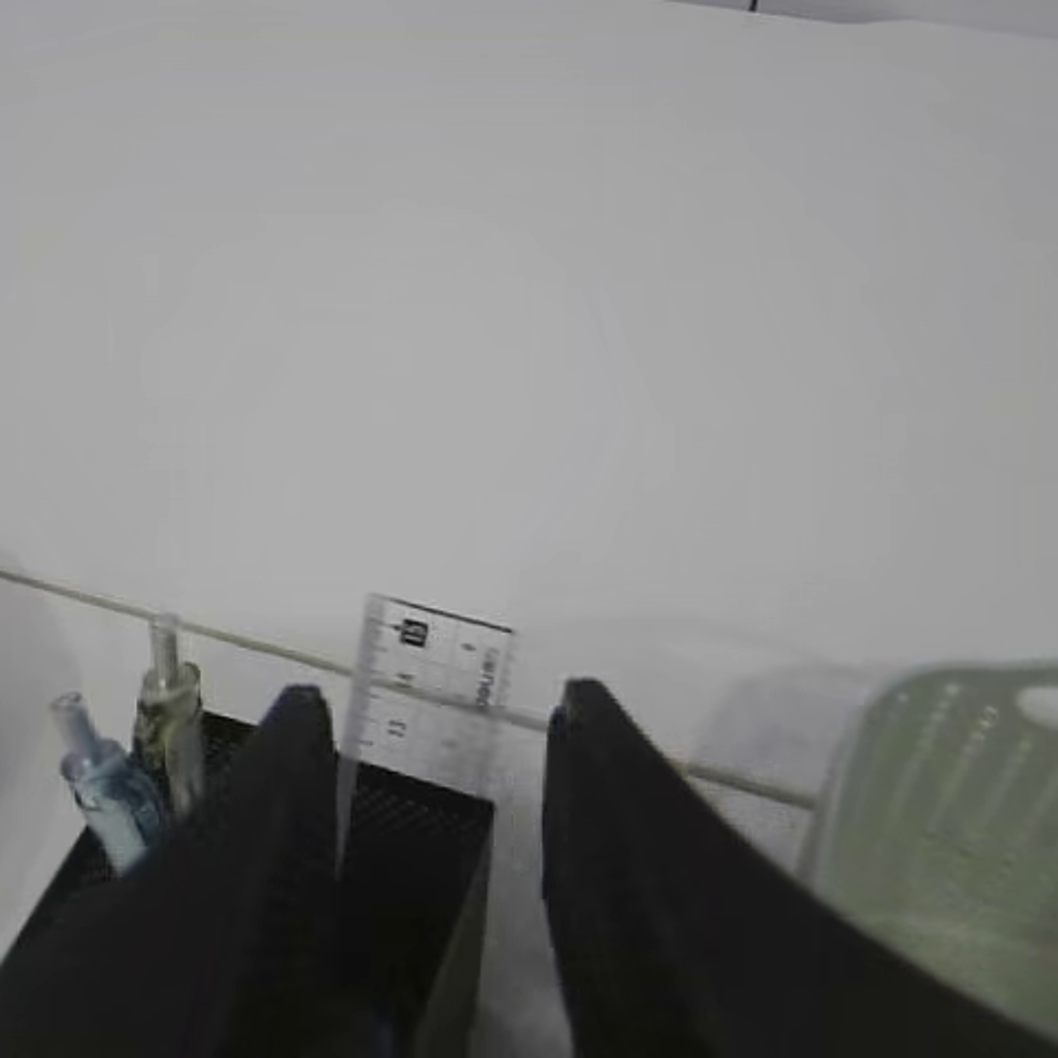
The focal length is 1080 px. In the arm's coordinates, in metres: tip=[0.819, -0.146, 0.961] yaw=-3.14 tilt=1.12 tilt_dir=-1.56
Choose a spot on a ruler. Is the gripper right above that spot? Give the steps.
Ruler: at (433, 688)
Where the gripper would land: (431, 954)
Gap right in the image ≈ 0.001 m
Gap up in the image ≈ 0.042 m
Image right, in the arm's axes = (cos(yaw), sin(yaw)) = (cos(-3.14), sin(-3.14)) = (-1.000, -0.002)
Image up, in the arm's axes = (-sin(yaw), cos(yaw)) = (0.002, -1.000)
Move = gap right × image right + gap up × image up = 0.001 × (-1.000, -0.002) + 0.042 × (0.002, -1.000) = (-0.001, -0.042) m
Goal = tip + move = (0.819, -0.146) + (-0.001, -0.042) = (0.818, -0.188) m
Distance to move = √((-0.001)² + (-0.042)²) = 0.042 m
Lined up (within 0.02 m)? 0.042 ≥ 0.02, so no
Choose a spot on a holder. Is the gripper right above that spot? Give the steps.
Holder: at (419, 880)
Where the gripper would land: (431, 954)
Gap right in the image ≈ -0.001 m
Gap up in the image ≈ 0.014 m
Image right, in the arm's axes = (cos(yaw), sin(yaw)) = (cos(-3.14), sin(-3.14)) = (-1.000, -0.002)
Image up, in the arm's axes = (-sin(yaw), cos(yaw)) = (0.002, -1.000)
Move = gap right × image right + gap up × image up = -0.001 × (-1.000, -0.002) + 0.014 × (0.002, -1.000) = (0.001, -0.014) m
Goal = tip + move = (0.819, -0.146) + (0.001, -0.014) = (0.820, -0.160) m
Distance to move = √(0.001² + (-0.014)²) = 0.014 m
Lined up (within 0.02 m)? 0.014 < 0.02, so yes
